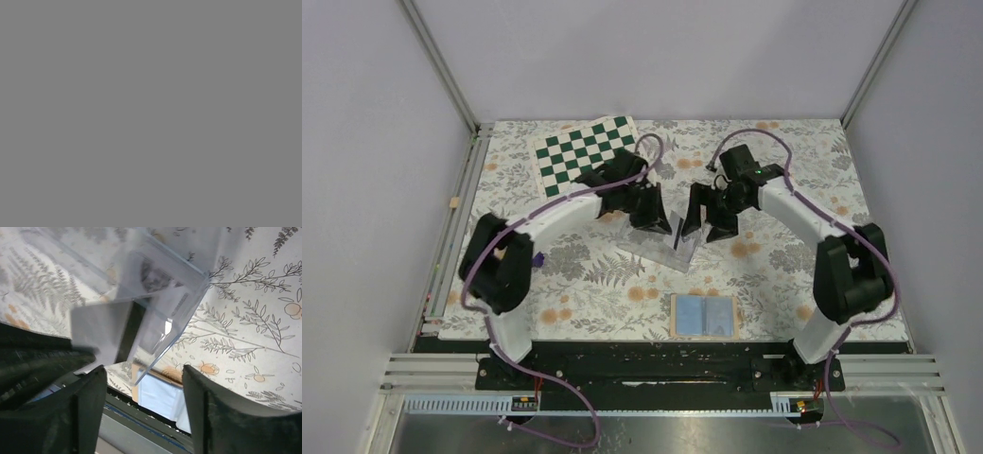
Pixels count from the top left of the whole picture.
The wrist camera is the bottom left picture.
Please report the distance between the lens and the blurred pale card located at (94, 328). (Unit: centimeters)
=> 13.1 centimeters or so.
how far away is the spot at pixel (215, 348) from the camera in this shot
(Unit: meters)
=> Maybe 0.195 meters.
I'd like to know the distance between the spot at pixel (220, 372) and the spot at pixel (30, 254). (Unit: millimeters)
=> About 253 millimeters.
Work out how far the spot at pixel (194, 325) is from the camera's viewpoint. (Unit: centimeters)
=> 18.9 centimeters from the camera.
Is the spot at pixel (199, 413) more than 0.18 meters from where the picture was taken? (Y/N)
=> N
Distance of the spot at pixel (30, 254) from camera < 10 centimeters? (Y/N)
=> N
